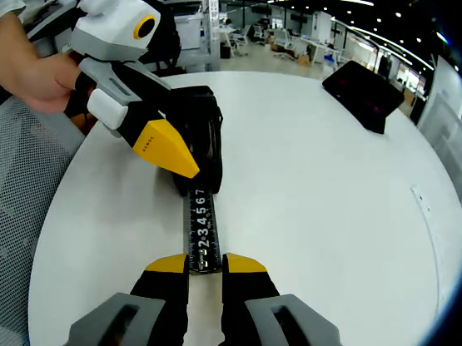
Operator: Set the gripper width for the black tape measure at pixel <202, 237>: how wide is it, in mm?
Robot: About 21 mm
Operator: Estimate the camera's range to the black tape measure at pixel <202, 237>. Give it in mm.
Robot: About 119 mm
